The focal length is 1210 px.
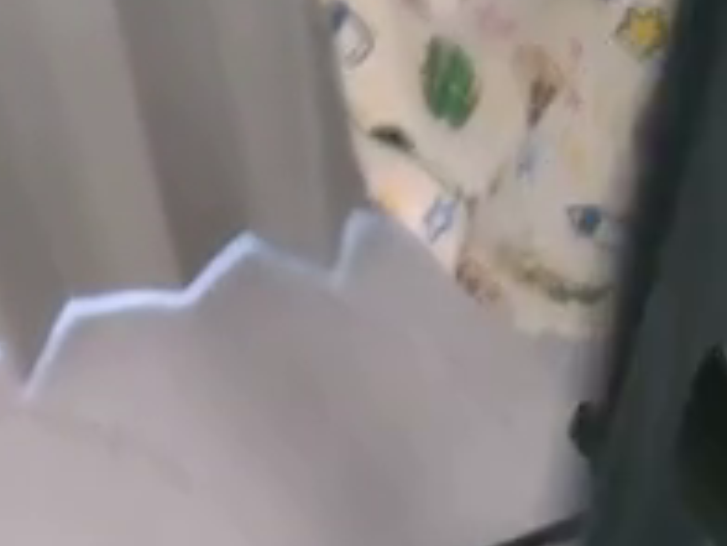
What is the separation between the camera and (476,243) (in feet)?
2.28

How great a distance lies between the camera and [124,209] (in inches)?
58.01

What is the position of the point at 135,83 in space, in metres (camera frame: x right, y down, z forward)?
(-0.261, -0.214, 1.376)

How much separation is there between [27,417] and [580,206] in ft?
3.20

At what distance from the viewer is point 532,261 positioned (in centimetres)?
65.9

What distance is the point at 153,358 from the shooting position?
4.881 feet

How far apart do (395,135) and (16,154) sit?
2.494ft

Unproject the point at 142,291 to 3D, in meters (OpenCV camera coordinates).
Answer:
(-0.289, 0.024, 1.558)

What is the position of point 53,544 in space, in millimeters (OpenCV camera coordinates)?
(-342, 300, 1281)

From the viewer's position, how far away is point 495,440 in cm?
138.0

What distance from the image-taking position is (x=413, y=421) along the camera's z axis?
4.596ft

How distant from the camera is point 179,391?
144.5 cm

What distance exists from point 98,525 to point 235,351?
295 millimetres

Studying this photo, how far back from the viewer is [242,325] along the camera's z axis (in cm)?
151.9

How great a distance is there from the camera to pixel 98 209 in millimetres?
1461
